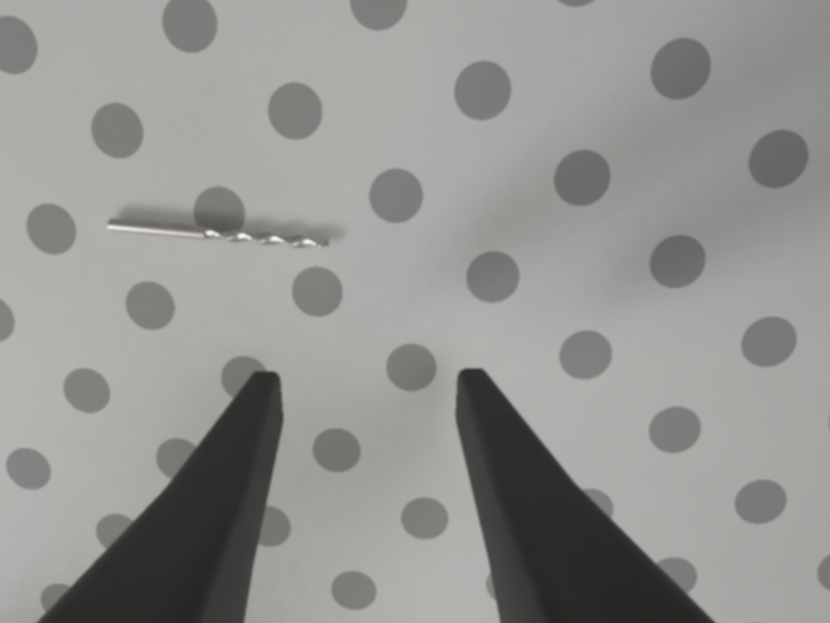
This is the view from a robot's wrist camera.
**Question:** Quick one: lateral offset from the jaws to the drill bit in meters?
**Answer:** 0.046 to the left

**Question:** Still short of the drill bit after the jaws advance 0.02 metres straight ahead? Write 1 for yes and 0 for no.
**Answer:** 1

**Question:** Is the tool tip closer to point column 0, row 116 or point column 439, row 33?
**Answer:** point column 439, row 33

